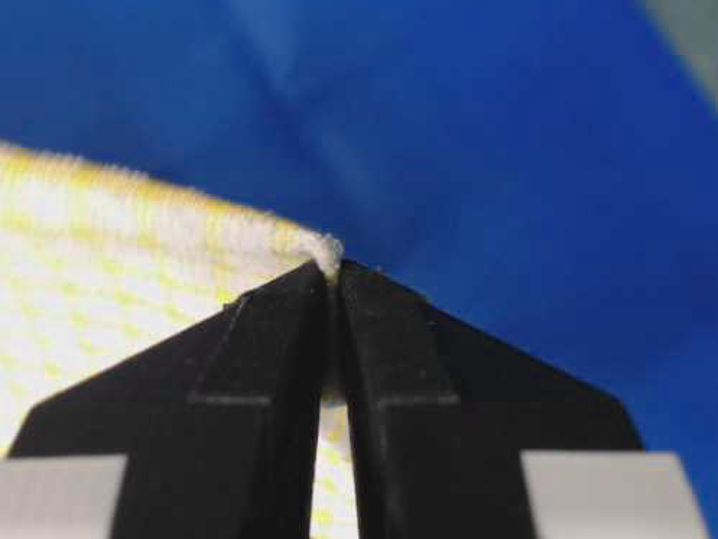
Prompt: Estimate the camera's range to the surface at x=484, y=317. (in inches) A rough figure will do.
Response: 12 inches.

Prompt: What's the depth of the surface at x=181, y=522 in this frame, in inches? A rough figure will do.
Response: 3 inches.

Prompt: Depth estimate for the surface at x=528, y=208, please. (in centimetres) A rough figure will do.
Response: 31 centimetres.

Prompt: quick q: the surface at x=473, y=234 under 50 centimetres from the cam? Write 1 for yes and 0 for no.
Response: 1

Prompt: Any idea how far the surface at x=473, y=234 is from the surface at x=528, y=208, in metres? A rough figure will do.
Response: 0.02 metres.

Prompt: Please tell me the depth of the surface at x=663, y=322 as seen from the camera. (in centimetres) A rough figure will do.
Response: 29 centimetres.

